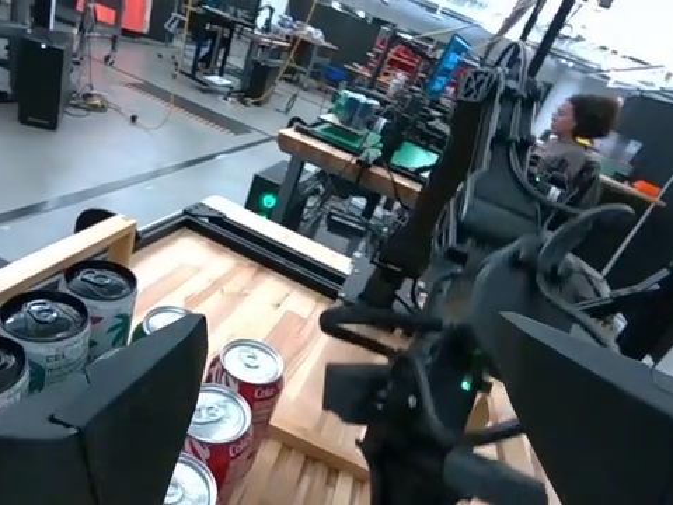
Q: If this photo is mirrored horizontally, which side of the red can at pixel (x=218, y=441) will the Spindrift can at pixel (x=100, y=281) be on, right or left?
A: Right.
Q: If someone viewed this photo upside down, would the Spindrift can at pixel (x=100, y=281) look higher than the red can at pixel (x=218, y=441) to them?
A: No.
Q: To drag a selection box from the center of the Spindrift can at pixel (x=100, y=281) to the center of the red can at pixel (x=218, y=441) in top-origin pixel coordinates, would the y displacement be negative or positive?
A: Positive.
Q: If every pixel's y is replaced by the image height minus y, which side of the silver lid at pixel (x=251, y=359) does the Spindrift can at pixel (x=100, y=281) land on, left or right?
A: Left.
